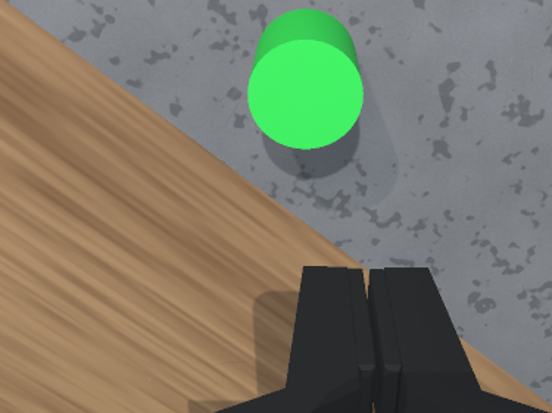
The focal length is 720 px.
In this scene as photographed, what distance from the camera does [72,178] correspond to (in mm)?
250

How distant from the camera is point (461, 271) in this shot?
0.261 m

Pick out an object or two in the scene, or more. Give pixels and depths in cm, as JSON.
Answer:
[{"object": "cylinder", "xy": [305, 80], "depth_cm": 19.3}]

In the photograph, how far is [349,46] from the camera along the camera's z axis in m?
0.204

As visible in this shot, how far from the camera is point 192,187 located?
9.85 inches

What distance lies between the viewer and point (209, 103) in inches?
9.23

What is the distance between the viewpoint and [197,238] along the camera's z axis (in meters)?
0.260

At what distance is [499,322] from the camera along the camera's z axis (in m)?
0.272

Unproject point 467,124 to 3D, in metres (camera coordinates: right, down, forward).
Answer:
(0.063, -0.027, 0.234)

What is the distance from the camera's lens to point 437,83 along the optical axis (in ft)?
0.747
